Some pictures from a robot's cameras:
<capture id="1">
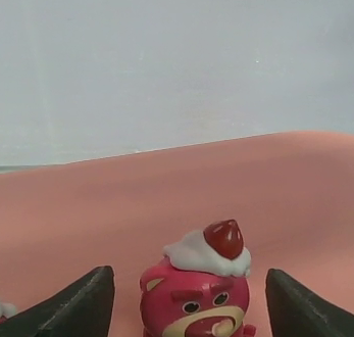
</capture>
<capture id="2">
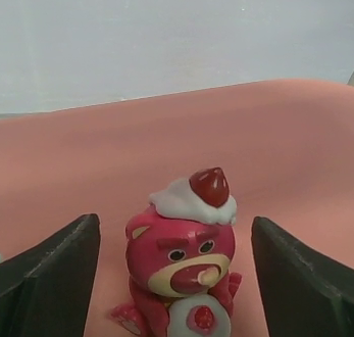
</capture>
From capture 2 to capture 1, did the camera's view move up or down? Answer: up
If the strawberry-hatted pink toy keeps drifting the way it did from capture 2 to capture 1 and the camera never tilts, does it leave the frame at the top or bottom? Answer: bottom
